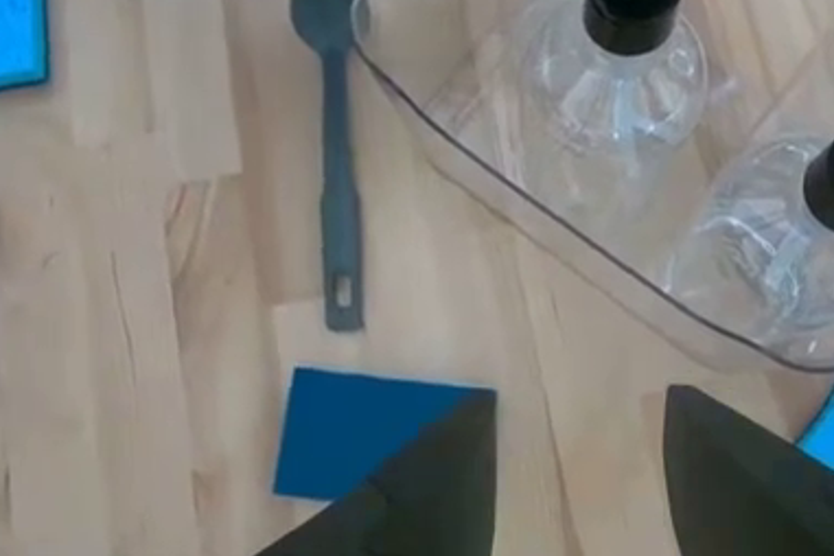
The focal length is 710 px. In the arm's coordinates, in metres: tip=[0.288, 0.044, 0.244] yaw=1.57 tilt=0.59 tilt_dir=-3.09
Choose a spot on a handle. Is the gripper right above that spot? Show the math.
Handle: pixel (340, 217)
Spot straight below the gripper: (553, 450)
Error right in the image ~ -0.115 m
Error up in the image ~ 0.122 m
Image right, in the arm's axes = (cos(yaw), sin(yaw)) = (cos(1.57), sin(1.57)) = (0.001, 1.000)
Image up, in the arm's axes = (-sin(yaw), cos(yaw)) = (-1.000, 0.001)
Move = error right * image right + error up * image up = -0.115 * (0.001, 1.000) + 0.122 * (-1.000, 0.001) = (-0.122, -0.115) m
Target = tip + move = (0.288, 0.044) + (-0.122, -0.115) = (0.166, -0.071) m
Distance to move = sqrt((-0.122)**2 + (-0.115)**2) = 0.168 m
Lined up (within 0.02 m)? 0.168 >= 0.02, so no
